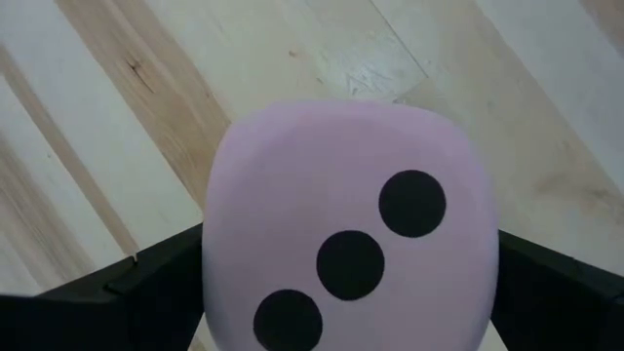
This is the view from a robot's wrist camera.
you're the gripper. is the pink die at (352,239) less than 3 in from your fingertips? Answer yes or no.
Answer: Yes
